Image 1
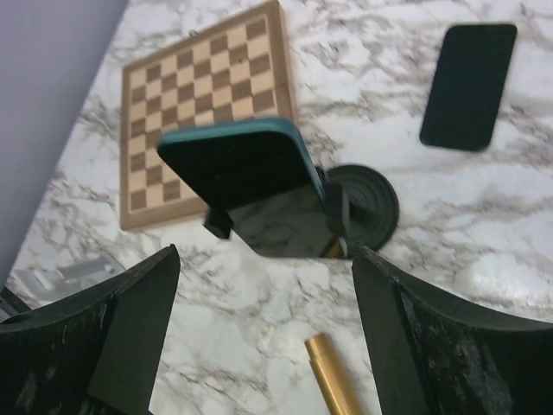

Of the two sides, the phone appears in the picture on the right.
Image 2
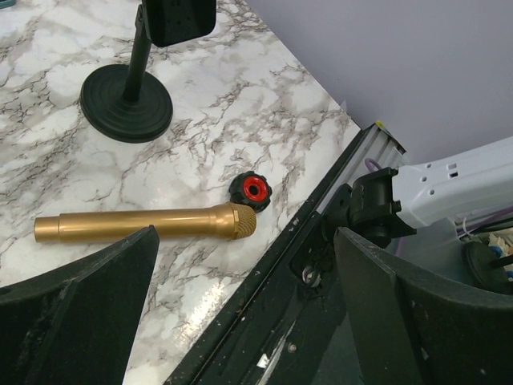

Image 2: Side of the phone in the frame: left.
